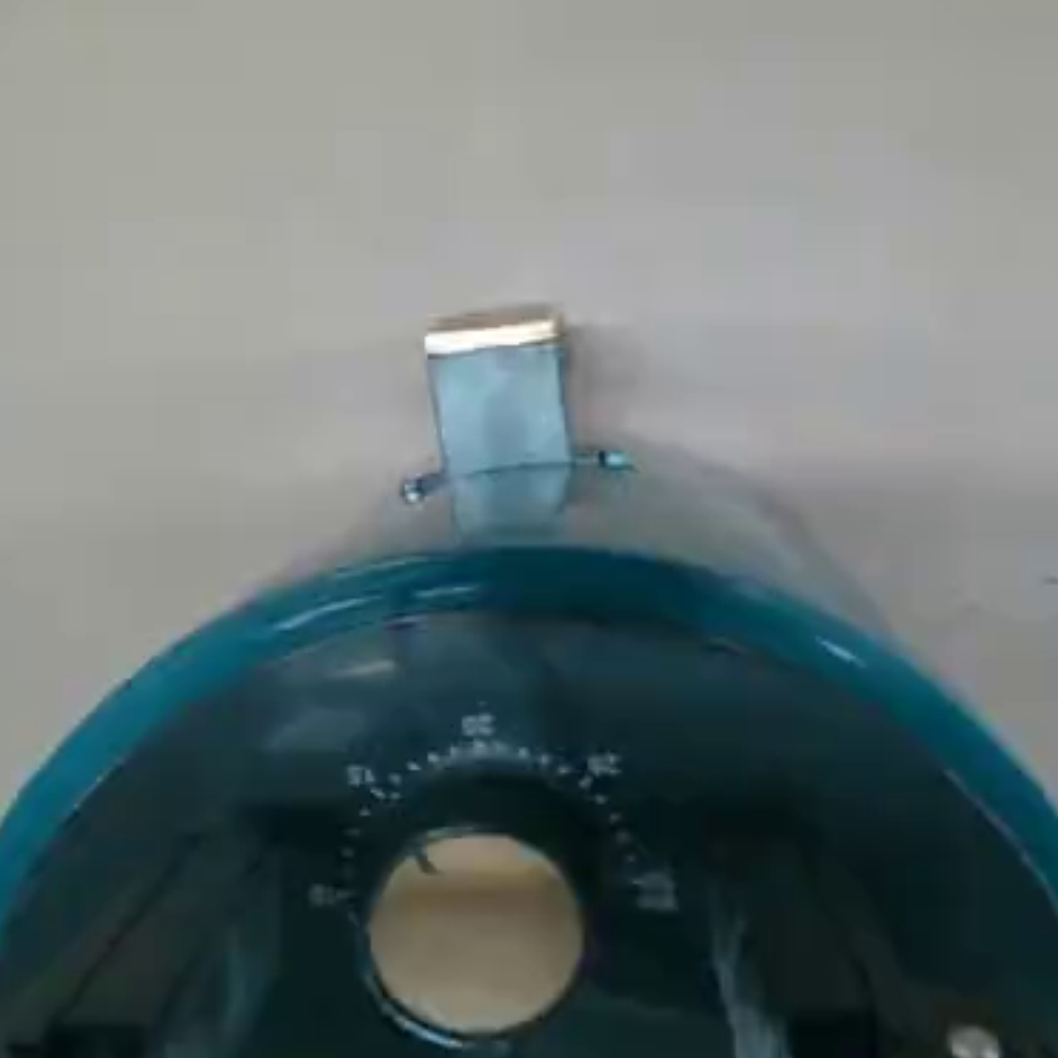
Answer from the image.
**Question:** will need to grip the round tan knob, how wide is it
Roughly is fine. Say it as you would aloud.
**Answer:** Thirty millimetres

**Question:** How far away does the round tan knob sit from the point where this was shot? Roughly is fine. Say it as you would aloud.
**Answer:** One hundred fifty-three millimetres

